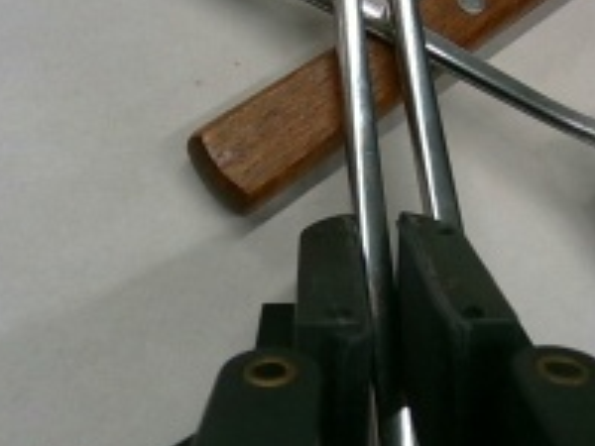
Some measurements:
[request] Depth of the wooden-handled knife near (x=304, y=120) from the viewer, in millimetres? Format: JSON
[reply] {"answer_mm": 112}
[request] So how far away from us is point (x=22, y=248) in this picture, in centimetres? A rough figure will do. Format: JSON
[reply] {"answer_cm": 11}
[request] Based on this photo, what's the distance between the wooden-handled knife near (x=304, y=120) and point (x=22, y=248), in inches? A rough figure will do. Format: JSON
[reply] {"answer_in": 2}
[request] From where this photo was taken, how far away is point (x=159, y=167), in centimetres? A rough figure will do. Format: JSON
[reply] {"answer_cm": 11}
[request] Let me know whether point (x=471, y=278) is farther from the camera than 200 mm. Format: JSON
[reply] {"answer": false}
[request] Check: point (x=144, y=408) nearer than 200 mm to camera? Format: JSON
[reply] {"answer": true}
